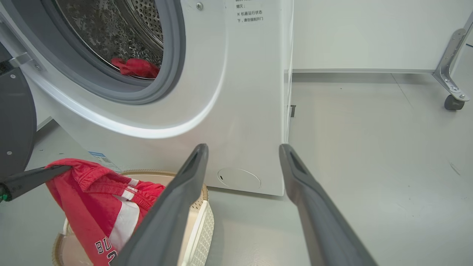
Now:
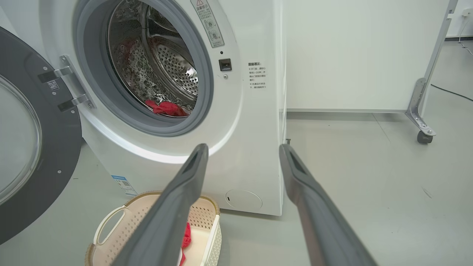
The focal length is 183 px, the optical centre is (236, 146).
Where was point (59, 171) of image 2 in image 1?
[9, 152]
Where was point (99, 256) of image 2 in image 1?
[70, 248]
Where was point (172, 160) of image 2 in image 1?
[147, 134]
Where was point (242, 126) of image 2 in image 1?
[230, 86]
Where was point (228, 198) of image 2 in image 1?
[221, 177]
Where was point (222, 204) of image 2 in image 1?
[214, 183]
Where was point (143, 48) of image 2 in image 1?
out of view
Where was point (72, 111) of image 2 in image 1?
[12, 76]
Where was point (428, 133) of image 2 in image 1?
[460, 98]
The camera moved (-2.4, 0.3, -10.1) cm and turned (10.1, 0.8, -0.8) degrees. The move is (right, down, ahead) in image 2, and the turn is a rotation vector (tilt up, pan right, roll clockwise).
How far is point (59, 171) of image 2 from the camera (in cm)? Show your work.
Same point in image 1: (9, 152)
Lens distortion: too large to triangulate
Depth ≈ 40.2 cm
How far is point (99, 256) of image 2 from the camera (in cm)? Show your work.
Same point in image 1: (70, 248)
Lens distortion: too large to triangulate
Depth ≈ 39.7 cm
